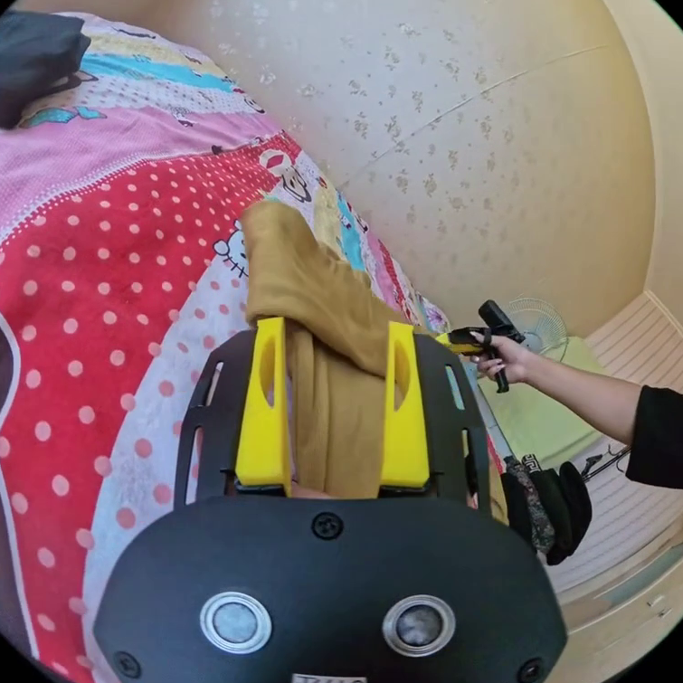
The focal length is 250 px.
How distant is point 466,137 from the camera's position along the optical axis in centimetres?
77.1

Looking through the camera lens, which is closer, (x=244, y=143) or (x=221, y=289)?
(x=221, y=289)

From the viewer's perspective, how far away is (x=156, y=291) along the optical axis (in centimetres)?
12.7

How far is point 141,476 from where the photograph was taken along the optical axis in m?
0.08

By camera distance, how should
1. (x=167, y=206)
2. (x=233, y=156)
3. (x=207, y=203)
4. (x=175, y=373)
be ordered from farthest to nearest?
(x=233, y=156)
(x=207, y=203)
(x=167, y=206)
(x=175, y=373)

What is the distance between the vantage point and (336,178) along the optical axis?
0.90 meters

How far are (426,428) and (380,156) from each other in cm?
108.2

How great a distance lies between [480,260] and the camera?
120.9cm

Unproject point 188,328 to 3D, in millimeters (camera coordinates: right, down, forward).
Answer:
(-91, -7, 137)

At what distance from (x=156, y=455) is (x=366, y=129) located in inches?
43.28

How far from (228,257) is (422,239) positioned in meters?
1.11

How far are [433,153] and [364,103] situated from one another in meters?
0.35

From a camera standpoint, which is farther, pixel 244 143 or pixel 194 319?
pixel 244 143

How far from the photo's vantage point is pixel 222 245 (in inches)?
7.62

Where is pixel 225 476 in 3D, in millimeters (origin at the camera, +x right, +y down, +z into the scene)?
(-32, 38, 62)

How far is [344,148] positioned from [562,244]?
1.38 metres

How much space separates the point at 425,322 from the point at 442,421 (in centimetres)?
104.1

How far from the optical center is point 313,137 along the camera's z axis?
2.537 feet

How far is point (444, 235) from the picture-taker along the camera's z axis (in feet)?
3.62

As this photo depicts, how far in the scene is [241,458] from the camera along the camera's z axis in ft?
0.22

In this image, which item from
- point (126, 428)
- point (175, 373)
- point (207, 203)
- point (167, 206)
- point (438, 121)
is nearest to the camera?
point (126, 428)

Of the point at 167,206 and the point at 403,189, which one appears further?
the point at 403,189

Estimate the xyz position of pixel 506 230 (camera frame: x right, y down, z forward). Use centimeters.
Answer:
(85.6, -56.4, 108.0)
